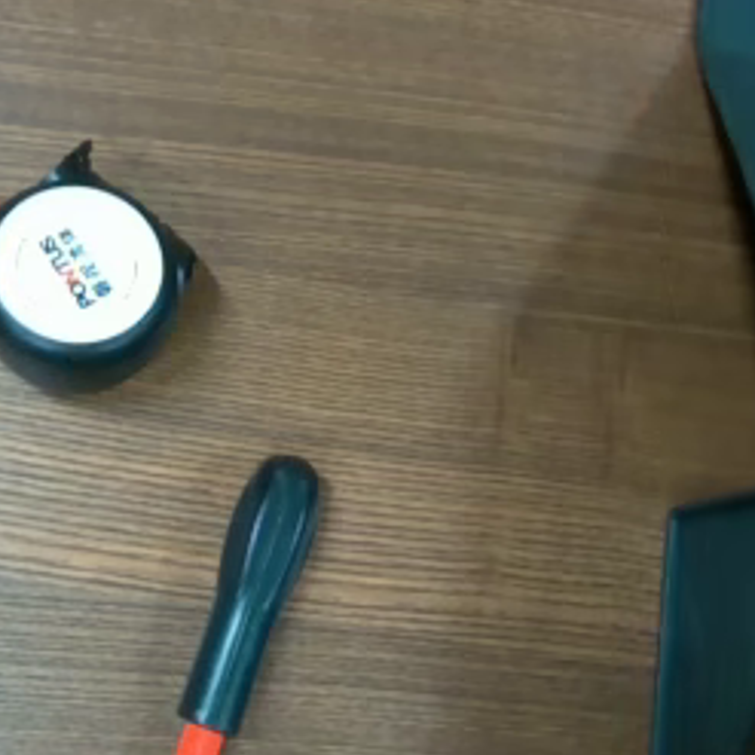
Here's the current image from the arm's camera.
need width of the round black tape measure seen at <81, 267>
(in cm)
Around 5.3 centimetres, I'd say.

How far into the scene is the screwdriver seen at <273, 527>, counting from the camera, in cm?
The camera is 26.8 centimetres from the screwdriver seen at <273, 527>.

